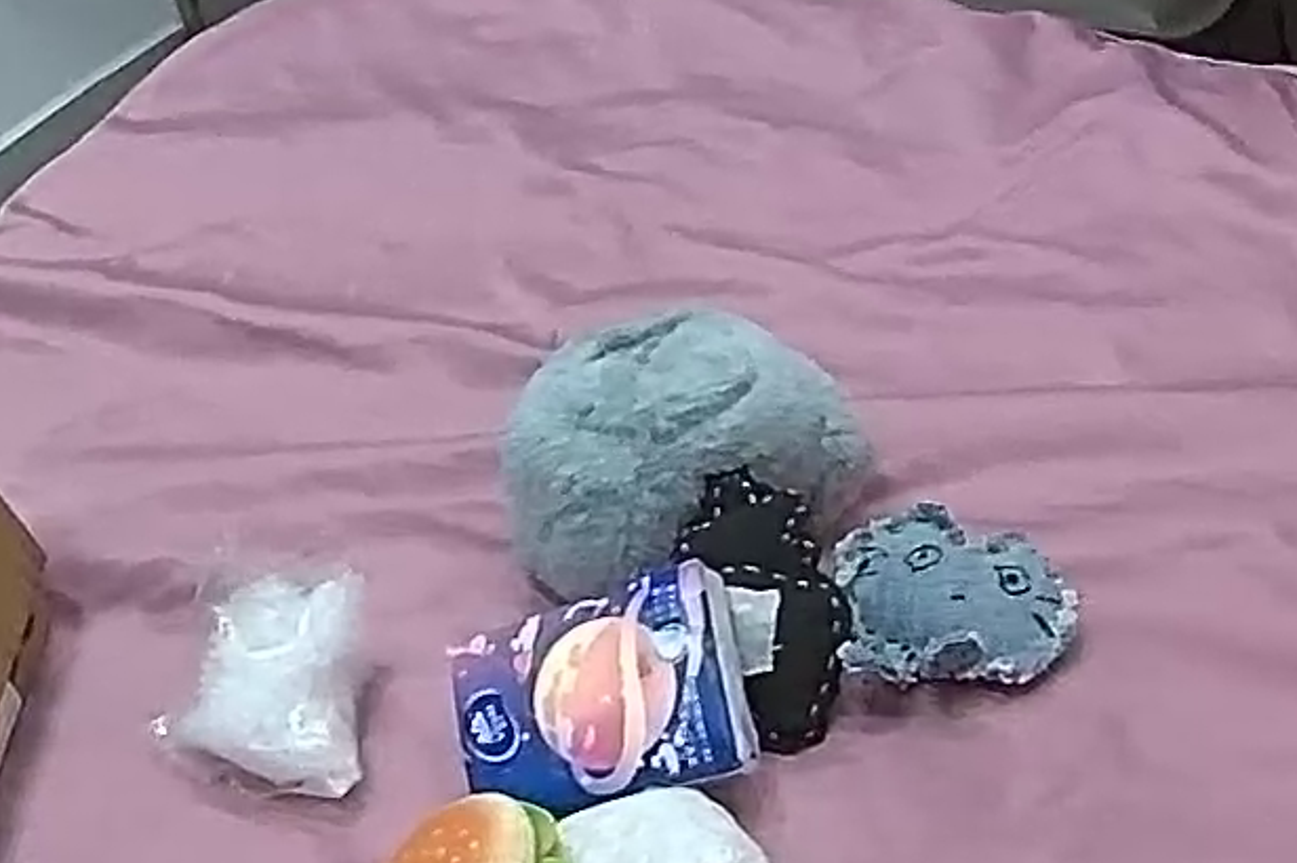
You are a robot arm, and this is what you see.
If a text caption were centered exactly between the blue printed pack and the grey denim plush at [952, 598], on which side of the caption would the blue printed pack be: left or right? Left.
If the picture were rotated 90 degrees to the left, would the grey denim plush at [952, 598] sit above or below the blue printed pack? Above.
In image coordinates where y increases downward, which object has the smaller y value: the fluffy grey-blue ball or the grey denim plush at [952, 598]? The fluffy grey-blue ball.
